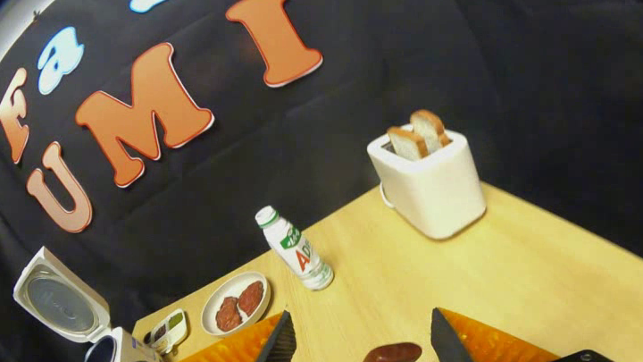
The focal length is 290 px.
<question>depth of the small dish located at (168, 327)
[cm]</question>
<answer>About 59.7 centimetres</answer>
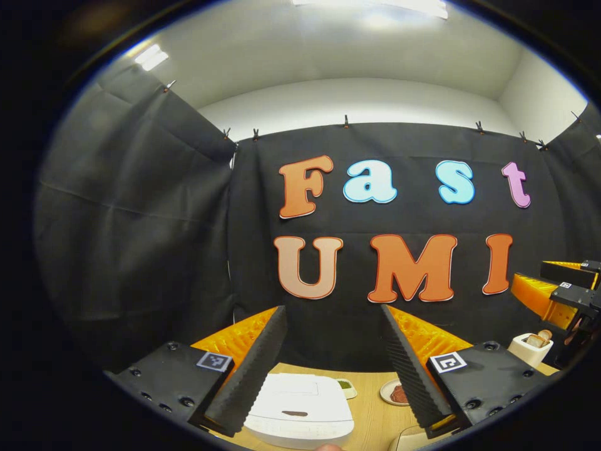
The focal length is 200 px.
<question>depth of the surface at (226, 143)
[cm]</question>
<answer>About 109.5 centimetres</answer>
